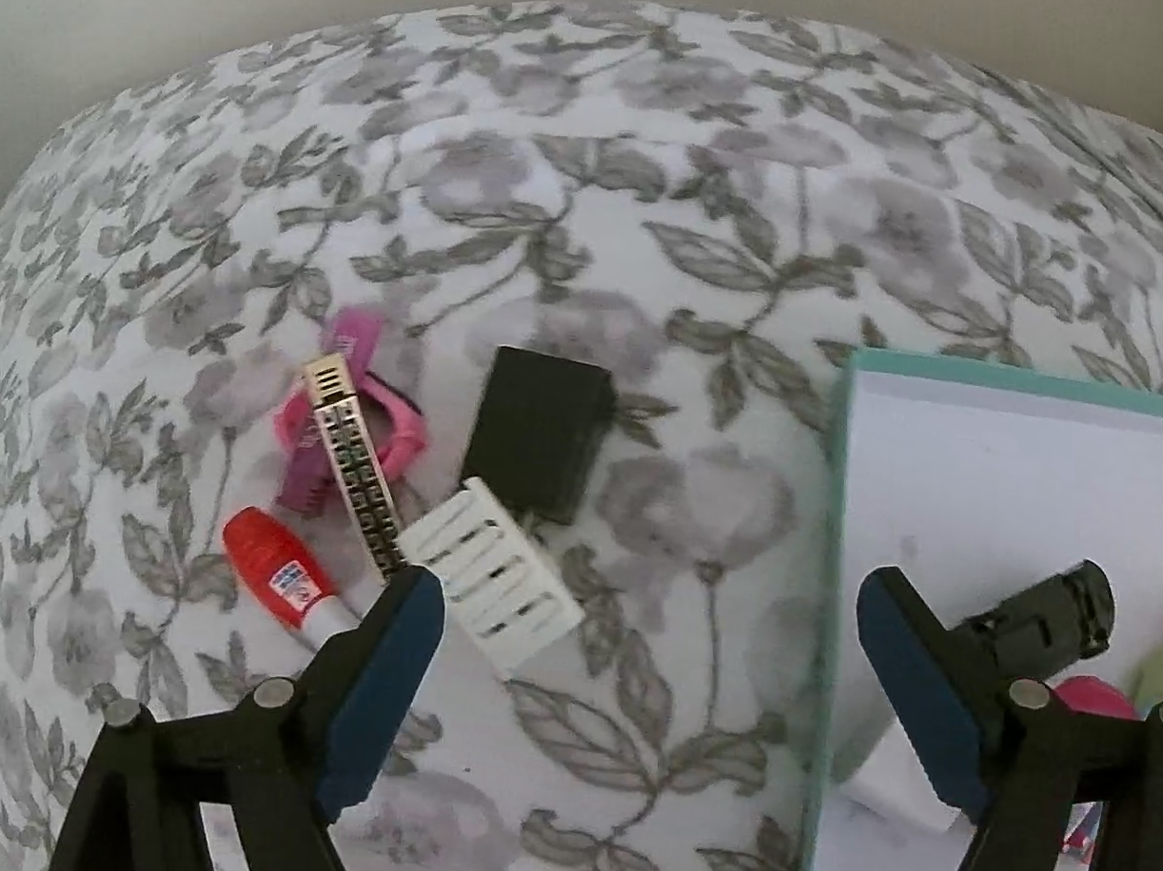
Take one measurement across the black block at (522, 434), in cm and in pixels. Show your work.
Physical span: about 4.2 cm
Opposite edges: (474, 421), (597, 456)
Span in pixels = sqrt((597 - 474)^2 + (456 - 421)^2) = 128 px
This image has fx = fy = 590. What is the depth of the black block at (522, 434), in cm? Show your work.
Distance from the camera = focal length * physical span / span in pixels = 590 * 4.2 / 128 = 19.4 cm
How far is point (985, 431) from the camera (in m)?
0.205
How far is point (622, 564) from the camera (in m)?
0.193
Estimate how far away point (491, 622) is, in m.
0.146
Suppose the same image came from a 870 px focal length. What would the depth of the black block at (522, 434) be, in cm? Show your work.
Distance from the camera = focal length * physical span / span in pixels = 870 * 4.2 / 128 = 28.5 cm
